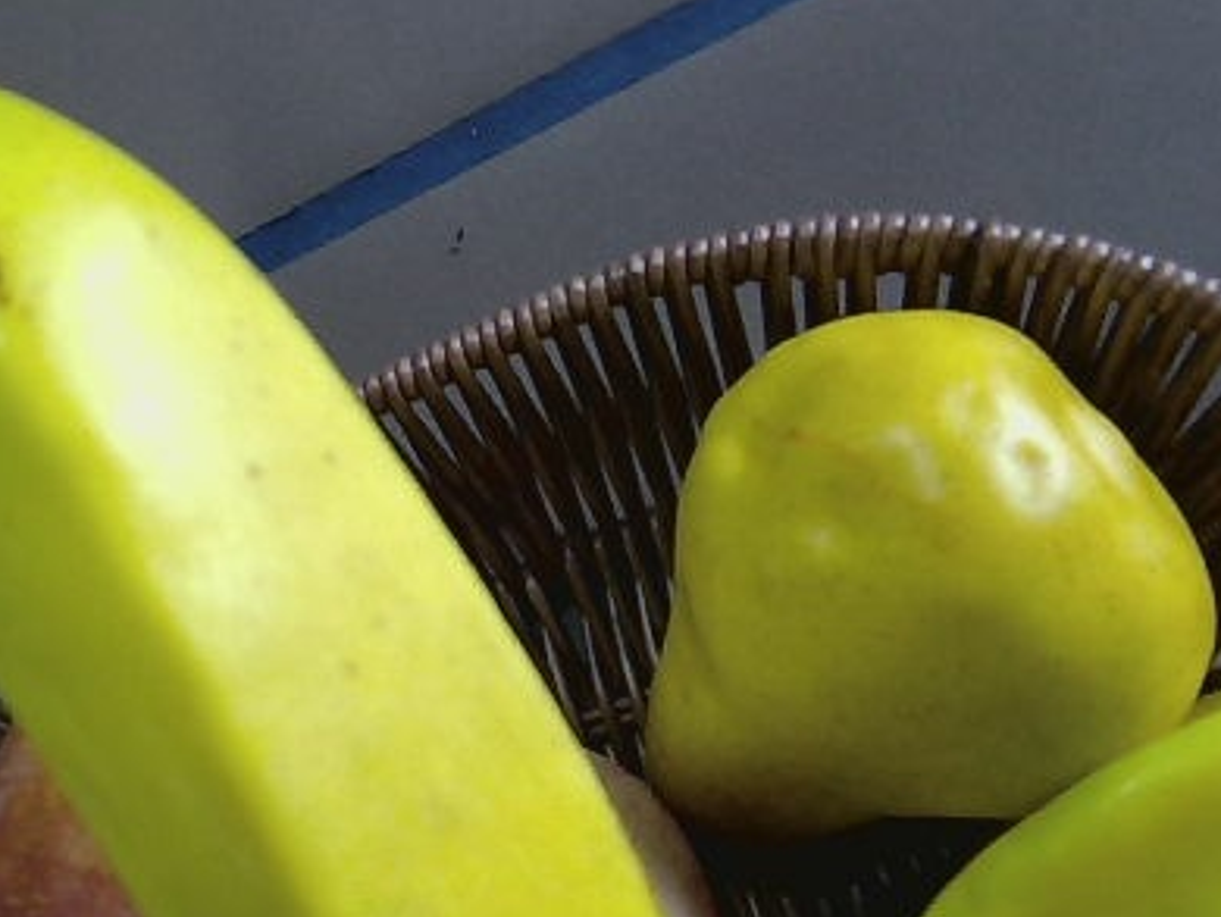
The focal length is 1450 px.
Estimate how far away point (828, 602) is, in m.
0.189
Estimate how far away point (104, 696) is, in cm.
9.9
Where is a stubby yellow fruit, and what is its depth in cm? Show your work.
Location: (940, 589)
Endpoints: (676, 588), (1194, 542)
Apparent size = √((1194 − 676)² + (588 − 542)²) = 520 px
Real size ≈ 6.8 cm
Depth = focal length × real size ÷ apparent size = 1450 × 6.8 ÷ 520 = 19.0 cm
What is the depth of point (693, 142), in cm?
27.8
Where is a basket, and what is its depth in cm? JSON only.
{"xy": [546, 420], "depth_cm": 25.3}
